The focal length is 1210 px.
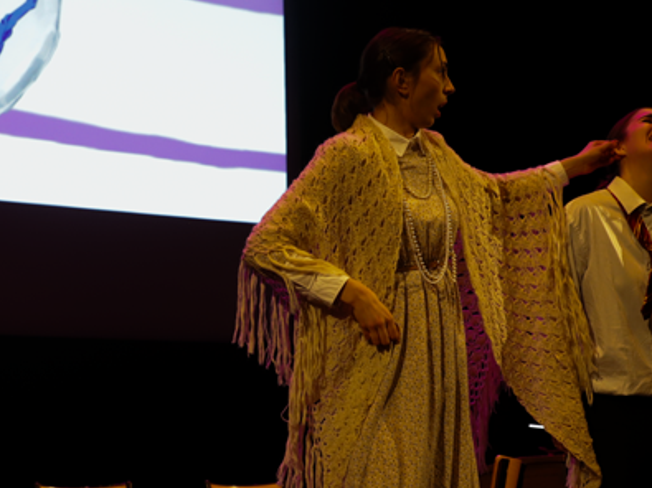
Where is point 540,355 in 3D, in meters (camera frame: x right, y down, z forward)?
(0.42, 0.22, 2.39)

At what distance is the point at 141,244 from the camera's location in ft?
18.4

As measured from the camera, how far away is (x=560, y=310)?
2.42 metres

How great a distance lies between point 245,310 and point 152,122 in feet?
11.2

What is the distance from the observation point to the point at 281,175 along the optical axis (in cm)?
590

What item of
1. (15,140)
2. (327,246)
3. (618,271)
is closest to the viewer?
(327,246)

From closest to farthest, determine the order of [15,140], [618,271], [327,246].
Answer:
[327,246], [618,271], [15,140]

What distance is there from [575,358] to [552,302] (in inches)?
4.7

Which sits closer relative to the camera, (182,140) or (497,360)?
(497,360)

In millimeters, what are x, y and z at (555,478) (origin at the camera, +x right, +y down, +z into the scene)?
(847, 869, 4468)

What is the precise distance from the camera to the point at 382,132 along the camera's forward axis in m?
2.31

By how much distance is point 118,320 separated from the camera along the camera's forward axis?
5.59 metres

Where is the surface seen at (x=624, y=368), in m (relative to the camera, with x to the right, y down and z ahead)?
(0.62, 0.26, 2.52)

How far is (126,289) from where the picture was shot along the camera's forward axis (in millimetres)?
5595

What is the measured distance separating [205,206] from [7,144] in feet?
3.11

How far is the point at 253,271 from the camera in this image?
86.7 inches

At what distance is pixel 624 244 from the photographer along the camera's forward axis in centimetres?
265

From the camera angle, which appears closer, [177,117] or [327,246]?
[327,246]

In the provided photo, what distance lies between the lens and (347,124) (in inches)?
95.1

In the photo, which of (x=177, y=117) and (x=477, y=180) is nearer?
(x=477, y=180)

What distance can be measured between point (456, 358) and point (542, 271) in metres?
0.34

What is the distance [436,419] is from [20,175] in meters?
3.51

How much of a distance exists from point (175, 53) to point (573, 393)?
3.64 m
